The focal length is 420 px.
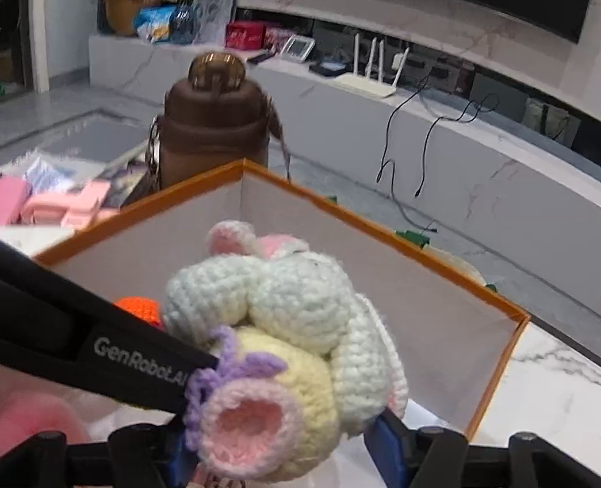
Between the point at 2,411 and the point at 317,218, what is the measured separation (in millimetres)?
223

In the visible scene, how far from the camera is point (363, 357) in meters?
0.11

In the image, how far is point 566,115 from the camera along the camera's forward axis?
3.838 ft

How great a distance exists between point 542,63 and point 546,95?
110mm

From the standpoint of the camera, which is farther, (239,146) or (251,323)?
(239,146)

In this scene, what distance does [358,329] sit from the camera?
118mm

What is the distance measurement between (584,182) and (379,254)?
116.8 cm

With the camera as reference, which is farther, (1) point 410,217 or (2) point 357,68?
(2) point 357,68

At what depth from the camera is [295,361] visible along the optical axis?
10.9 centimetres

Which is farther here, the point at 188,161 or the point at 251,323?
the point at 188,161

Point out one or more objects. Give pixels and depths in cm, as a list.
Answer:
- white crochet bunny (291, 345): 11.4 cm

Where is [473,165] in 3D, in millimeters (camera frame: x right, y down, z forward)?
(491, -235, 1164)

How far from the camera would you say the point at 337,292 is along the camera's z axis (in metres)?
0.12

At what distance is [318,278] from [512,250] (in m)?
1.24

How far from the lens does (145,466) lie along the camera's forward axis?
7.3 centimetres

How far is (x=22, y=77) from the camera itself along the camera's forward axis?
2147mm

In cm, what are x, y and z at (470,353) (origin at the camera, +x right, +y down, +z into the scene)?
(10.2, 6.3, 23.8)

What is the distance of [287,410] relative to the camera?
96 millimetres
